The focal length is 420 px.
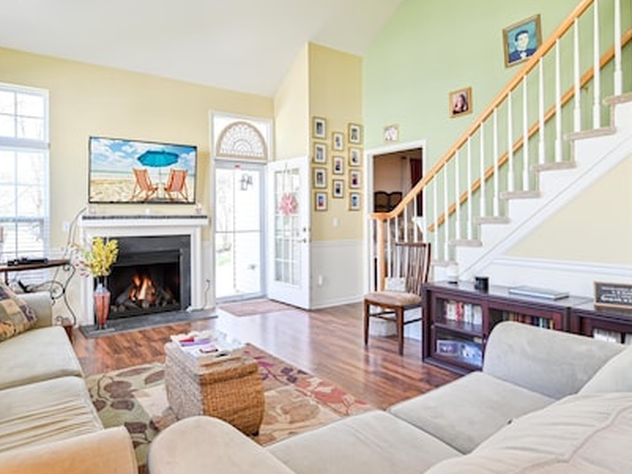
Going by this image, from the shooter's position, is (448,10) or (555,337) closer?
(555,337)

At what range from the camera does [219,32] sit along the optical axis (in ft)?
15.0

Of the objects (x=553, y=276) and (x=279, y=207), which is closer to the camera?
(x=553, y=276)

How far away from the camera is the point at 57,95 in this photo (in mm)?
4097

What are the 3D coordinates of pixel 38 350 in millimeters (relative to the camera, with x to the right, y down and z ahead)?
(-1540, 626, 2186)

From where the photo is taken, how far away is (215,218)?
5.36m

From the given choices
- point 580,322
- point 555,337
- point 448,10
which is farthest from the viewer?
point 448,10

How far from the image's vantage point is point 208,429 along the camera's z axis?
1.18 m

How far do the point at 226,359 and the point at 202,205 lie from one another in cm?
333

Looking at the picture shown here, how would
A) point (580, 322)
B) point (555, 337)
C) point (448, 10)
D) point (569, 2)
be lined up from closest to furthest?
point (555, 337) < point (580, 322) < point (569, 2) < point (448, 10)

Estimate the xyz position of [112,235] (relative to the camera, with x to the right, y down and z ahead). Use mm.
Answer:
(-2259, -22, 4387)

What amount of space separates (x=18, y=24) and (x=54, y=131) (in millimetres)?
1056

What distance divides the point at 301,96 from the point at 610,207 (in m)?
3.59

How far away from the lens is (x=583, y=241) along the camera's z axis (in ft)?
10.2

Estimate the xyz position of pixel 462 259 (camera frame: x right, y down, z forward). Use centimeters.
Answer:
(122, 17, 377)

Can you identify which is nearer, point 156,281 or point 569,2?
point 569,2

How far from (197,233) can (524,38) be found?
410 cm

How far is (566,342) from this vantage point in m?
2.02

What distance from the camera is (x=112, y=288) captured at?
15.2 ft

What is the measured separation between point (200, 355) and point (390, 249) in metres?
2.71

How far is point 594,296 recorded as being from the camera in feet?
9.61

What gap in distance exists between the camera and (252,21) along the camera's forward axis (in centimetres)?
464

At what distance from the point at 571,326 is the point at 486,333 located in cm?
55
